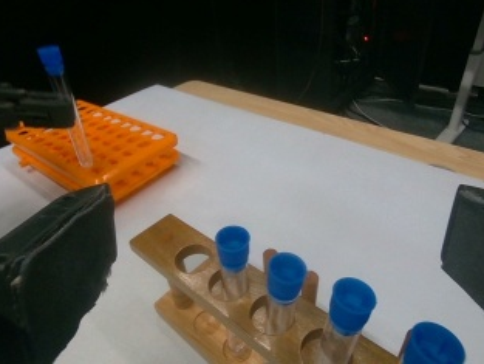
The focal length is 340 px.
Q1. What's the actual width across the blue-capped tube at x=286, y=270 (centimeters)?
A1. 1.2 cm

